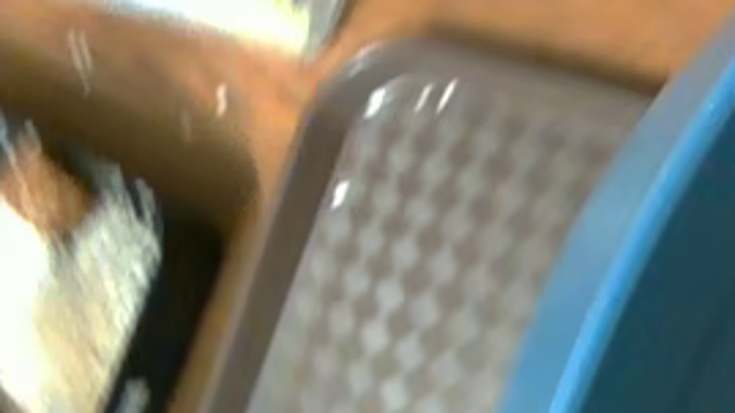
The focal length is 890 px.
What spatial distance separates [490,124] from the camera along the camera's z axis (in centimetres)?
34.3

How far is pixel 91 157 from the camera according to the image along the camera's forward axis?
0.463 metres

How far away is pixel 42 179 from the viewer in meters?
0.444

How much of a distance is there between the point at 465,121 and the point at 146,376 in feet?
0.586

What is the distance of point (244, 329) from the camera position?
386 millimetres

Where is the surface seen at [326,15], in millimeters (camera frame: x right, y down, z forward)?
(-15, -80, 383)

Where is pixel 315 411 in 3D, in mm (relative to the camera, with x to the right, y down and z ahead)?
(-20, 85, 368)

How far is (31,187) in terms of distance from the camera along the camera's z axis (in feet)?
1.465

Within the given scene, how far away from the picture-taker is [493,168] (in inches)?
13.37

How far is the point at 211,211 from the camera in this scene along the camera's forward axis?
41.8 centimetres

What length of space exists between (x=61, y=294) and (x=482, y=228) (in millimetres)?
232

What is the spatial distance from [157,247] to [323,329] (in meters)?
0.080

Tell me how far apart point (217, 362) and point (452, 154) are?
13.7 centimetres

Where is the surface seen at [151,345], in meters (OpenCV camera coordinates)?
(-0.091, 0.061, 0.395)

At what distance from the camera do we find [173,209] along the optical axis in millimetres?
422

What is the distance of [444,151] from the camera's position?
0.353 meters

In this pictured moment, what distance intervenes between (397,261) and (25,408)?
0.225m
